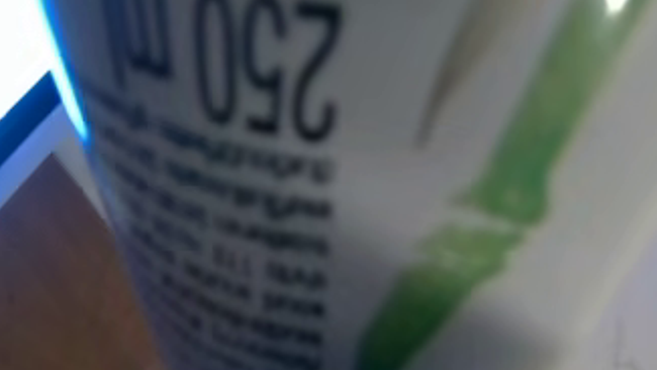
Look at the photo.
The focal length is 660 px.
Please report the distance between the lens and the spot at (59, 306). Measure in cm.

Estimated at 25.1 centimetres.

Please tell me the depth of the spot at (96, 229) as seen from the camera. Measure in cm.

Roughly 27.7 centimetres.

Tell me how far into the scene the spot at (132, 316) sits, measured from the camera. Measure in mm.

Looks like 287 millimetres.

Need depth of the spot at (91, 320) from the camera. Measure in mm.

I'd say 263 millimetres.

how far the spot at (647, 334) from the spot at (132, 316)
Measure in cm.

That's roughly 21.7 centimetres.

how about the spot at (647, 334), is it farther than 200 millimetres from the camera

Yes.

